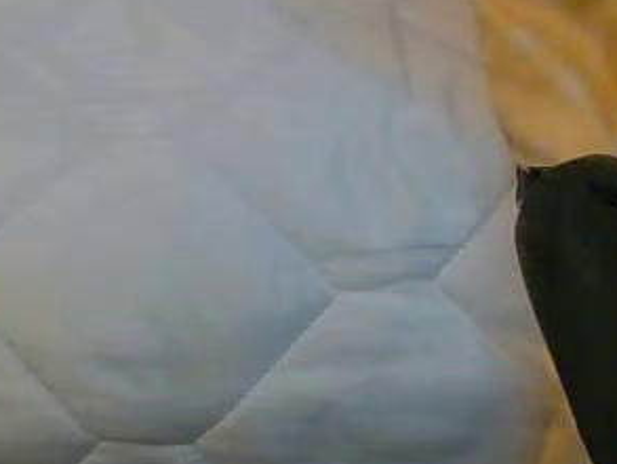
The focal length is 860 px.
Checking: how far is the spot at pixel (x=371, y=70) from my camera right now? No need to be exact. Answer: 37 centimeters
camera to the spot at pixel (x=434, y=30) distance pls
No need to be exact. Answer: 38 centimeters
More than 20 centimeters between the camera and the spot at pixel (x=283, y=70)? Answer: yes
